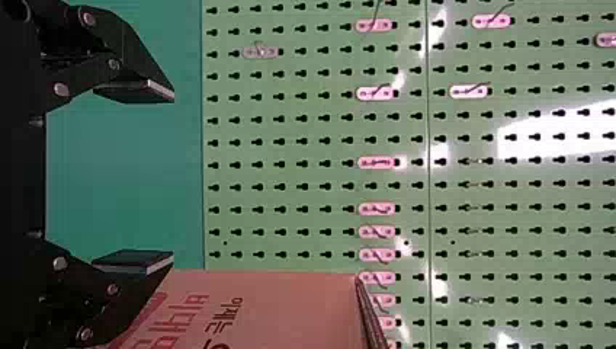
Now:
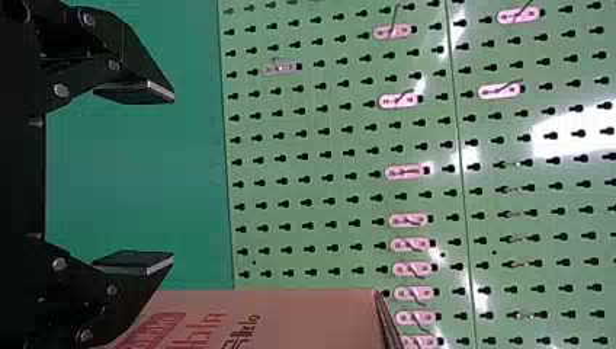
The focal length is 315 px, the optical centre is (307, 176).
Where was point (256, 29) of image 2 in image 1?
[239, 10]
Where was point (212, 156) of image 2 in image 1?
[188, 135]
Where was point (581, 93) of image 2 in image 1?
[540, 100]
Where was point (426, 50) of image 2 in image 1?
[404, 46]
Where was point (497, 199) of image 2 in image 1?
[459, 193]
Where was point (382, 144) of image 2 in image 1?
[357, 134]
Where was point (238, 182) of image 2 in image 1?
[214, 163]
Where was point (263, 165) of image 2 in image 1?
[240, 147]
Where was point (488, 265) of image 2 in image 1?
[447, 254]
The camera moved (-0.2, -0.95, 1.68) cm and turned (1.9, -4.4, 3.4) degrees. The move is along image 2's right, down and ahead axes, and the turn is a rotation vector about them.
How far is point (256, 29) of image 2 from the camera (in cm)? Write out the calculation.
Match in image 1: (239, 10)
Lens distortion: small
Without the rotation = (239, 10) rotated by (-1.9, 4.4, -3.4) degrees = (256, 29)
Parallax in x = 256 - 256 = 0 px, too small to triangulate
Depth by eye ≈ 71.8 cm
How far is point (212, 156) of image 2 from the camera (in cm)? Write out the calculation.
Match in image 1: (188, 135)
Lens distortion: small
Without the rotation = (188, 135) rotated by (-1.9, 4.4, -3.4) degrees = (213, 153)
Parallax in y = 153 - 156 = -3 px, too small to triangulate
Depth by eye ≈ 71.3 cm
